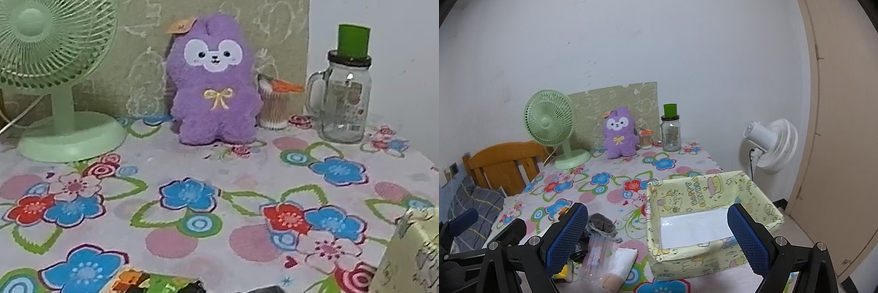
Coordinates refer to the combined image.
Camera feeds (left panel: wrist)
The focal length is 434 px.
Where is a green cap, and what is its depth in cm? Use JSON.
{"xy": [353, 40], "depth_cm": 58.6}
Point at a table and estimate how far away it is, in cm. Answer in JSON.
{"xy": [97, 217], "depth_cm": 48.0}
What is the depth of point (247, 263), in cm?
40.1
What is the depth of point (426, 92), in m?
0.759
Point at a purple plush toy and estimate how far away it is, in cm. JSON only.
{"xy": [214, 80], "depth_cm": 63.0}
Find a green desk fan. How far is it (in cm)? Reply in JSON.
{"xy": [41, 45], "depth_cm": 49.2}
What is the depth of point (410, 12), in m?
0.686
